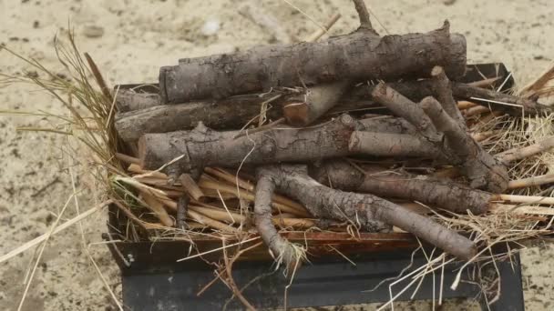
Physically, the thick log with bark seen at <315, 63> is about twelve inches in length.
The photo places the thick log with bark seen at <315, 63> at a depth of forty-two inches.
